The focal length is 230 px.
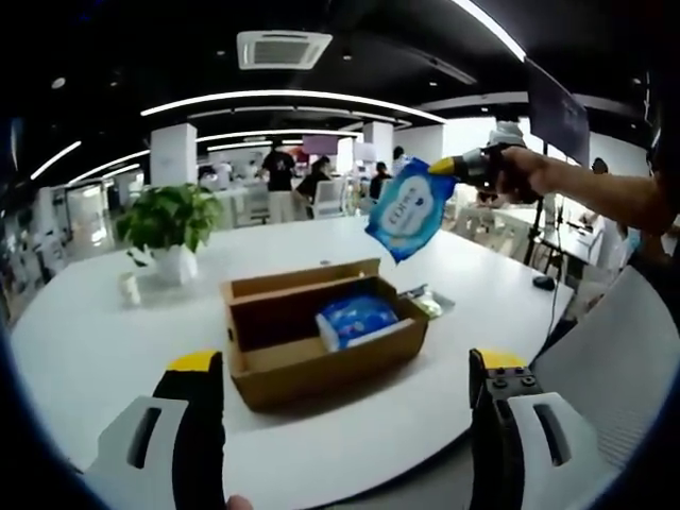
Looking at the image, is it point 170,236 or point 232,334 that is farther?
point 170,236

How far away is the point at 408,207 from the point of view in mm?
365

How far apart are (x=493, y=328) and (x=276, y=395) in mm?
433

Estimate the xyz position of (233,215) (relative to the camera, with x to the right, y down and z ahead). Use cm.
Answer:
(-178.8, -58.3, 317.0)

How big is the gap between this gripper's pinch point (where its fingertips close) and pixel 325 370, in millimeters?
168

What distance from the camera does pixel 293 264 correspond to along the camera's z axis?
2.296 feet

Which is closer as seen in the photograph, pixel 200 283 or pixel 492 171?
pixel 492 171

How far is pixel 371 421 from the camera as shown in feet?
0.77

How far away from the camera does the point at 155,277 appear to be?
1.840ft

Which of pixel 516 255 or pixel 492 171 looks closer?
pixel 492 171

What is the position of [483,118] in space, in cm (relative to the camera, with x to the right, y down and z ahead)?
(325.4, -320.1, 394.3)

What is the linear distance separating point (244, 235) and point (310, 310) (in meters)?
0.77

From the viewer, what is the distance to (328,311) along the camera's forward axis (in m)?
0.38

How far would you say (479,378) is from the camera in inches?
3.16

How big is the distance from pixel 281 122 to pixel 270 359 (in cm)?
715.8

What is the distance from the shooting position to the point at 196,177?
4.86m

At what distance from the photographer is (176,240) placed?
0.48 m

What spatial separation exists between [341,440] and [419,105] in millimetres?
6510

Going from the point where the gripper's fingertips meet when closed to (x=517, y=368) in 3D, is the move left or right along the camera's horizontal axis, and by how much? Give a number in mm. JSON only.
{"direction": "right", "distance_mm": 85}

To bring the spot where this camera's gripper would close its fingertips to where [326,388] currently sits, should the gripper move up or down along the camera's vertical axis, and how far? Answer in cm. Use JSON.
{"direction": "down", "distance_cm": 14.0}

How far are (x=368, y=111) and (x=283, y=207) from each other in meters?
4.44

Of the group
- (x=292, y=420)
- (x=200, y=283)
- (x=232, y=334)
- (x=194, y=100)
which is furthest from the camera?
(x=194, y=100)

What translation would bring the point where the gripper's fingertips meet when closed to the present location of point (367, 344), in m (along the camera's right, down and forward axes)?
(0.027, 0.068, 0.149)

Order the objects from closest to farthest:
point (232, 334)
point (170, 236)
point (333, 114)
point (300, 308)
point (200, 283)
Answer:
point (232, 334), point (300, 308), point (170, 236), point (200, 283), point (333, 114)

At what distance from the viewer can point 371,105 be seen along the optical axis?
505.6cm

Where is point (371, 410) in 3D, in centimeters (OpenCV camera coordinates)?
(3.2, 21.6, 25.2)

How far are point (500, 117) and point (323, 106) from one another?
4.43 metres
